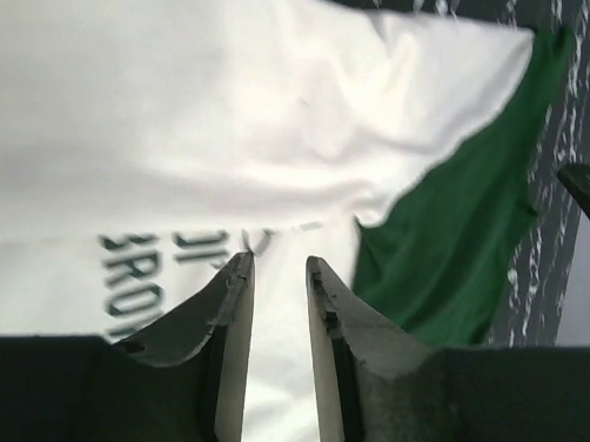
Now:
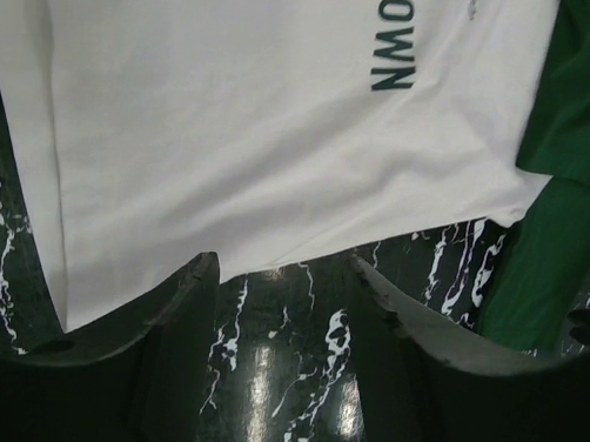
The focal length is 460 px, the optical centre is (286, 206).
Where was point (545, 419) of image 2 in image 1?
on the gripper
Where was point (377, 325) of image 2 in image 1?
on the gripper
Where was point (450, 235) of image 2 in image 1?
hidden
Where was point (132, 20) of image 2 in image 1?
out of view
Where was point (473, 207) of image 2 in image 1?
hidden
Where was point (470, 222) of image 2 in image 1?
hidden
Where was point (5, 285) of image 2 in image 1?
out of view
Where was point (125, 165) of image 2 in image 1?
out of view
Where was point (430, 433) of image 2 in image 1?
on the gripper
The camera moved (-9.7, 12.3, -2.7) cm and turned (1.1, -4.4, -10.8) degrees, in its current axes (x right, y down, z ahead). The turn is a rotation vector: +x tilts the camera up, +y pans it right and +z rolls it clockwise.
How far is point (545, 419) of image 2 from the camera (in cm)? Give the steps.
Same point in image 1: it moves with the camera, so can't triangulate
Estimated depth ≈ 4.3 cm
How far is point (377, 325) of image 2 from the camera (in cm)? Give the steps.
Same point in image 1: it moves with the camera, so can't triangulate
Estimated depth ≈ 10.0 cm
